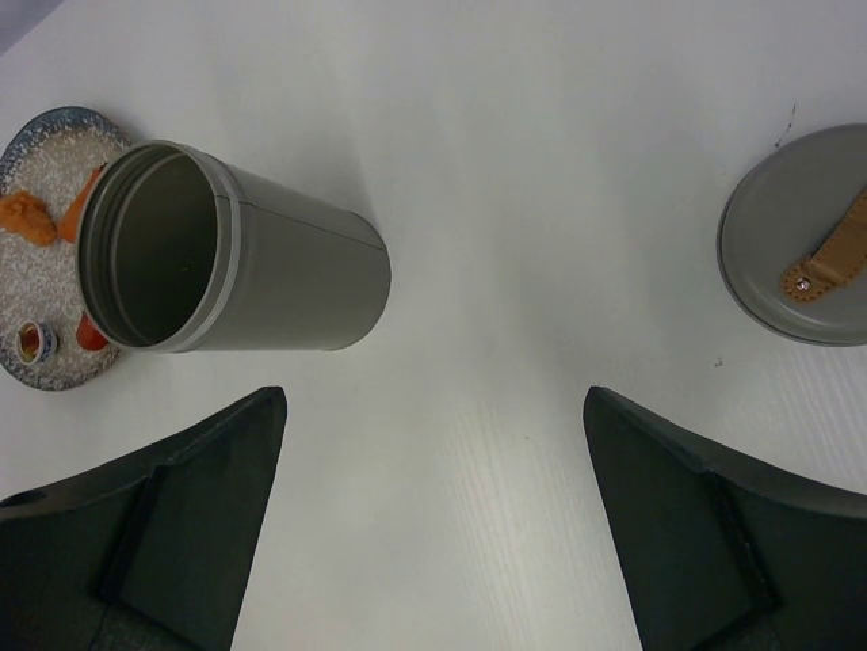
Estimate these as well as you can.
Input: How far do I shift left or right to line up with the lid? I need it in millimeters. Roughly is fine. Return JSON. Positive means right.
Output: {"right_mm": 180}
Input: how far till the fingertips are even with the lid
I need it in millimeters. Roughly is fine. Return JSON.
Output: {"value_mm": 138}
